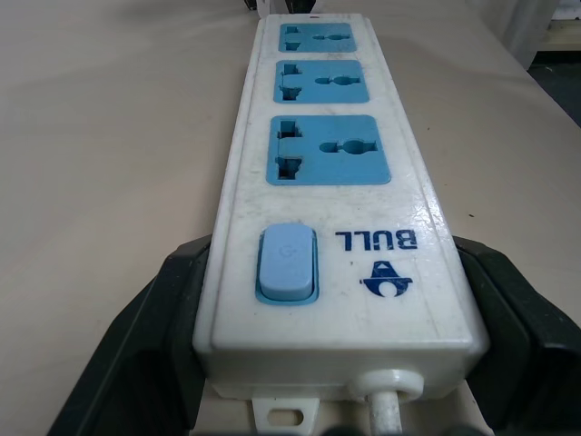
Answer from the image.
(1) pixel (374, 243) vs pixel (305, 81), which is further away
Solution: Pixel (305, 81).
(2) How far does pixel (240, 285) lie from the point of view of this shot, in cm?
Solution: About 7.2 centimetres.
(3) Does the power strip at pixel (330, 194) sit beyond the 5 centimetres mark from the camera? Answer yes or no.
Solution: Yes.
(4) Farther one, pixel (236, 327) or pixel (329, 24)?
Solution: Pixel (329, 24).
